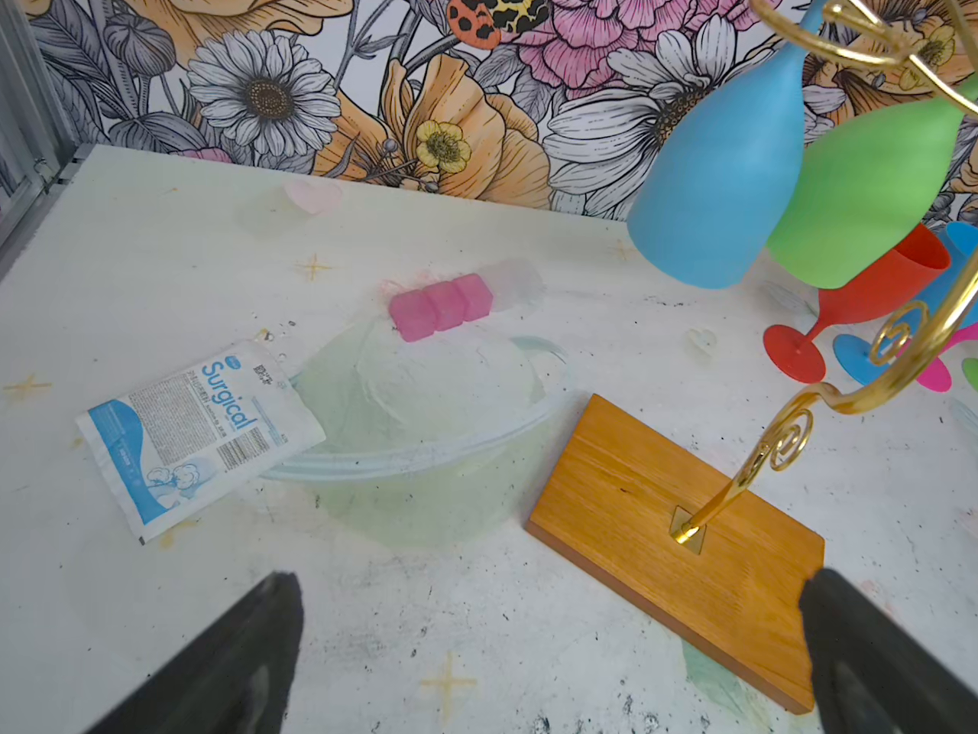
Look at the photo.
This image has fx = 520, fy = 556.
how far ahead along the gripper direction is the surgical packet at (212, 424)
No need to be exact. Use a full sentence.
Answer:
The axial distance from the jaws to the surgical packet at (212, 424) is 21 centimeters.
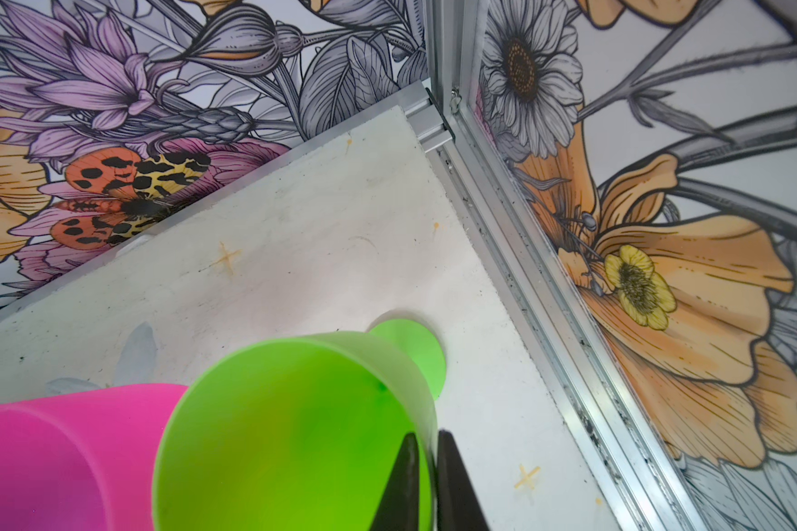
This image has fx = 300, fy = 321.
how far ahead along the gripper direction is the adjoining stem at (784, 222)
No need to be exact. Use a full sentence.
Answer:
The axial distance from the jaws to the adjoining stem at (784, 222) is 5 centimeters.
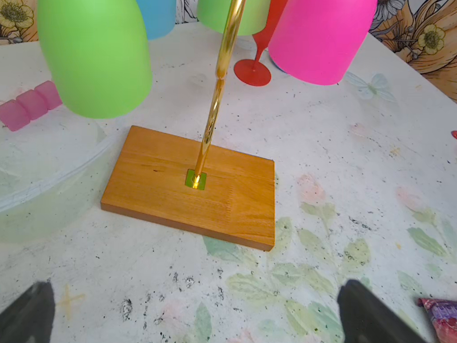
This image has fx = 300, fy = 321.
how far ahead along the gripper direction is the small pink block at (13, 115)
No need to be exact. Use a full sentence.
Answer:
The axial distance from the jaws to the small pink block at (13, 115) is 32 centimeters.
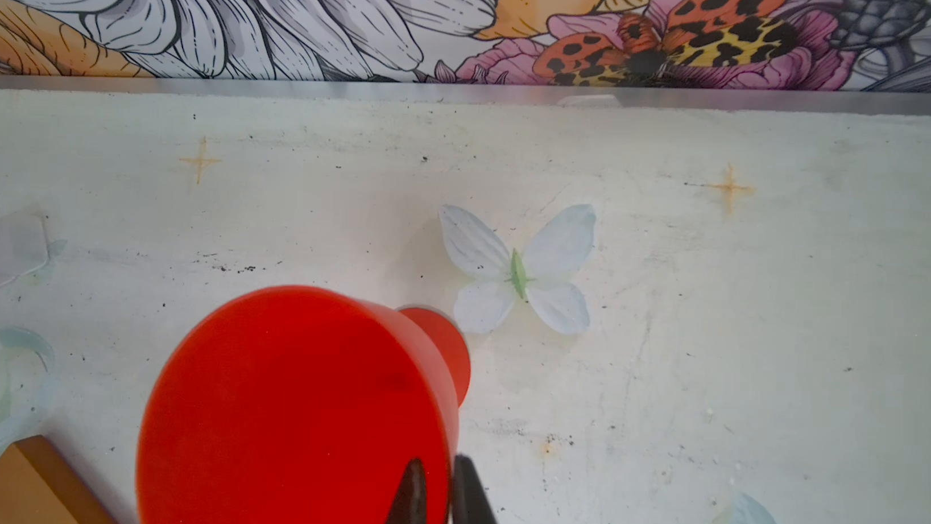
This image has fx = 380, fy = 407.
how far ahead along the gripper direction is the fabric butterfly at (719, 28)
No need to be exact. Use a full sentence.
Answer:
The axial distance from the jaws to the fabric butterfly at (719, 28) is 19 centimeters.
